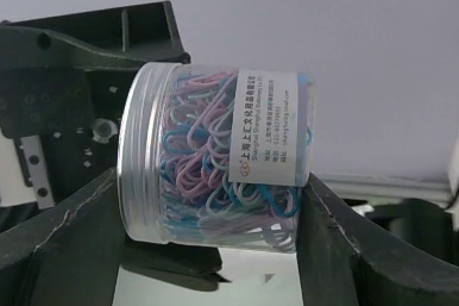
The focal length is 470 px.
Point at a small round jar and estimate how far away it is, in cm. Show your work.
Pixel: (214, 144)
Endpoints: (120, 149), (309, 164)
Size in the image = sqrt((309 - 120)^2 + (164 - 149)^2) = 190 px
True size: about 5.3 cm
Distance = focal length * true size / size in the image = 470 * 5.3 / 190 = 13.1 cm
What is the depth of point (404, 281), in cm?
6.0
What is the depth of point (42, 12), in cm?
77.1
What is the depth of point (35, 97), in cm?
24.7
